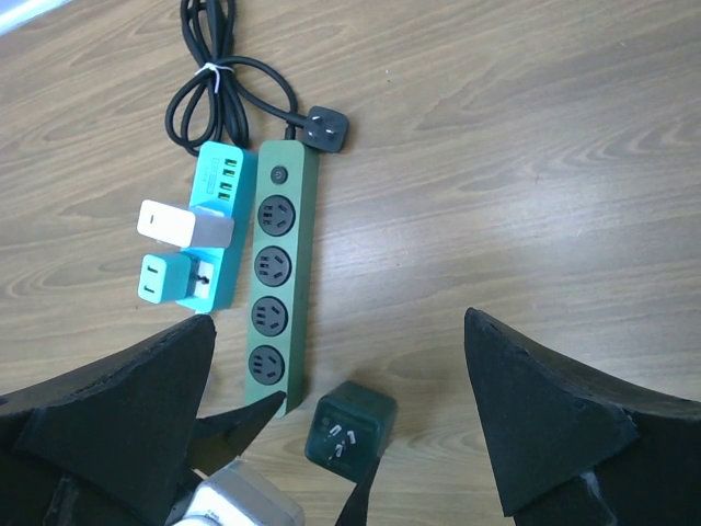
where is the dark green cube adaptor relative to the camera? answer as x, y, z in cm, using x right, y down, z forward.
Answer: (0.1, 11.6, 33.4)
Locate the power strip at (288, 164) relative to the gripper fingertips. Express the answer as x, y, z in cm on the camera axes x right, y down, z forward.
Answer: (-5.0, -10.7, 22.6)
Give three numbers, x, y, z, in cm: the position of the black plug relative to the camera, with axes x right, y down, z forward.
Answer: (-2.4, -11.3, 36.6)
